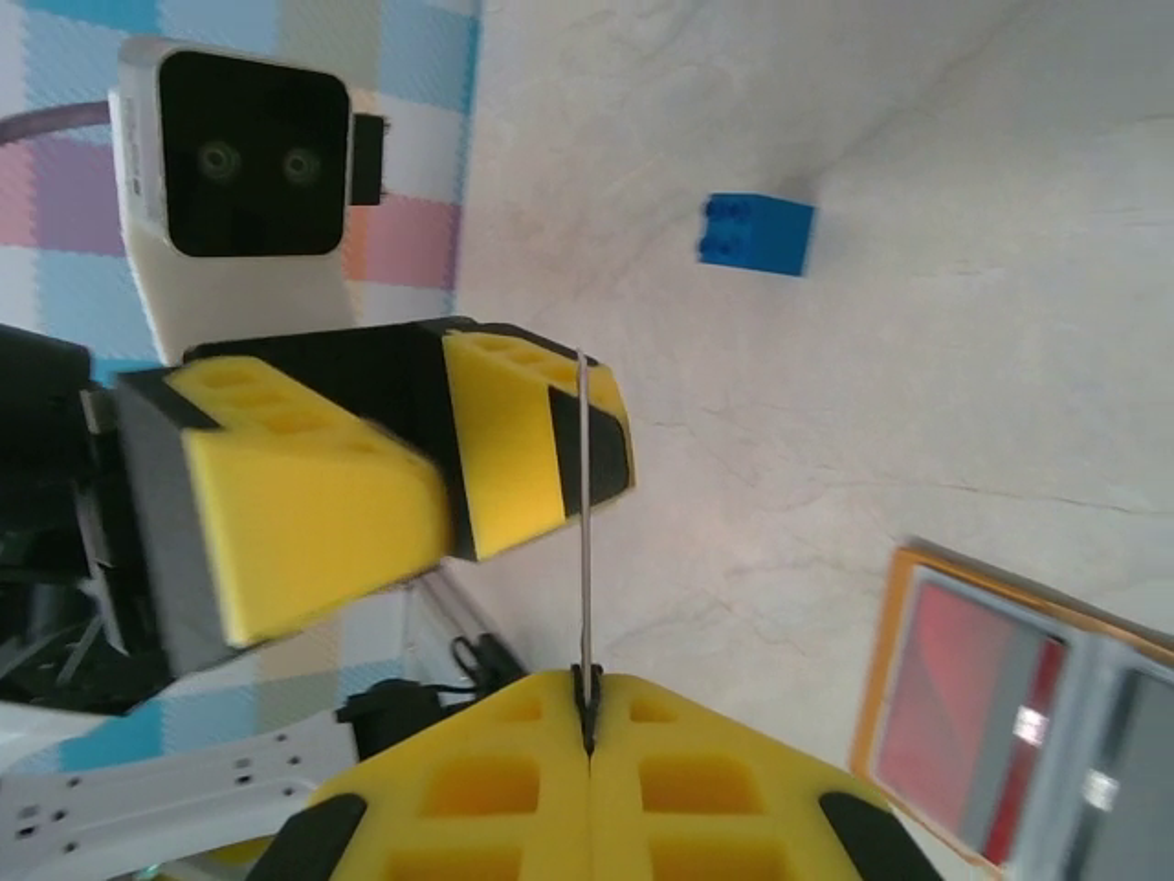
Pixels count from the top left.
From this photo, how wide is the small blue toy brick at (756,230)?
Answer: about 3.1 cm
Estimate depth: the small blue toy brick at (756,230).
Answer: about 31.0 cm
